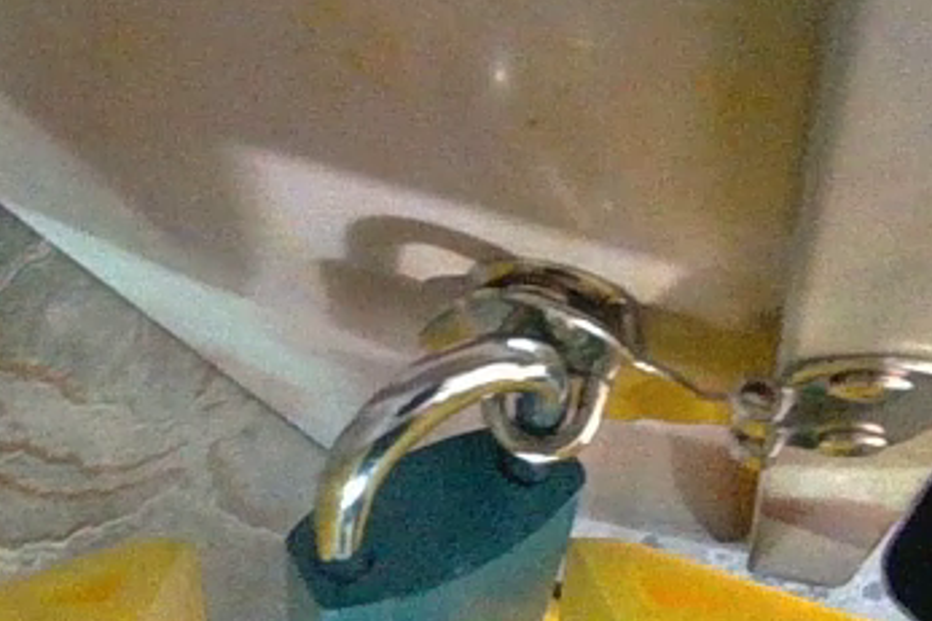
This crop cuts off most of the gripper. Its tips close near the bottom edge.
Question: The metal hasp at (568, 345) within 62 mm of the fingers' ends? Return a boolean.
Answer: True

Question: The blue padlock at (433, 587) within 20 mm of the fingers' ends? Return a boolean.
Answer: True

